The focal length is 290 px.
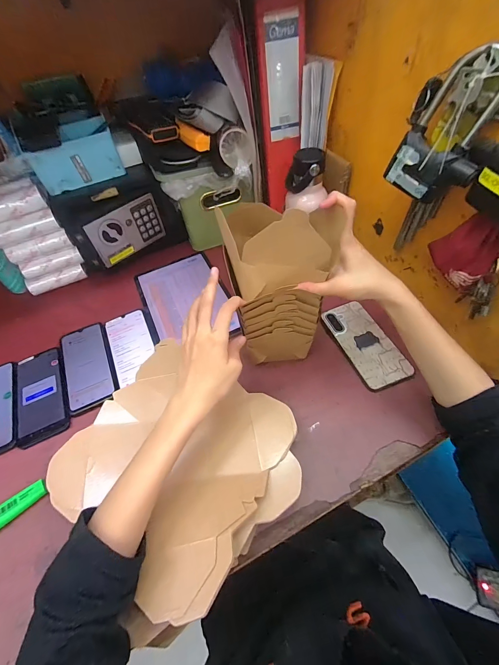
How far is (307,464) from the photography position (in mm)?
388

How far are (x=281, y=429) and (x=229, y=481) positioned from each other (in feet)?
0.294

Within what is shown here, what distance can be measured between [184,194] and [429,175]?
0.405m

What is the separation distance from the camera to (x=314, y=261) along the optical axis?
0.322 meters

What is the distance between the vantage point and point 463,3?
0.274 meters

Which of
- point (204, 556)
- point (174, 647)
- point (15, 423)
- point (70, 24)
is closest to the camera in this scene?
point (204, 556)

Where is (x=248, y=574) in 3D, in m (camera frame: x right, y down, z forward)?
(-0.001, 0.384, 0.461)

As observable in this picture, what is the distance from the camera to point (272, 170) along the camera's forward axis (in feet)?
1.759

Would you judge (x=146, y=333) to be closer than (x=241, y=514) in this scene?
No

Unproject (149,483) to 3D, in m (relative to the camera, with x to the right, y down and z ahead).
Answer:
(-0.095, 0.143, 0.275)

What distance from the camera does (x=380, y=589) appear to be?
0.409 meters

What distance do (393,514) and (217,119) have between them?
1.160m

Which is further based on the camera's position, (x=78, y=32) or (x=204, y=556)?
(x=78, y=32)

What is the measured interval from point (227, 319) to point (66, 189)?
1.507 feet

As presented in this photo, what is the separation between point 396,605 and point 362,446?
226mm

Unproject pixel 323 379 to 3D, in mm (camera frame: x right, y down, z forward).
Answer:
(116, 74, 453)

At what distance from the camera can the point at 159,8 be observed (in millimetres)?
545

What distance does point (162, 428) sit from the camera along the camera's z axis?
0.989 feet

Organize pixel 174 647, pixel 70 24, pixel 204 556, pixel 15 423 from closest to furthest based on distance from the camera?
pixel 204 556 → pixel 15 423 → pixel 70 24 → pixel 174 647

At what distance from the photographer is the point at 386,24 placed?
0.341 meters

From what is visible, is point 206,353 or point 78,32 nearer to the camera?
point 206,353

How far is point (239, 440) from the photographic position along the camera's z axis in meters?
0.375

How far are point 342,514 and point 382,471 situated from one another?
161mm
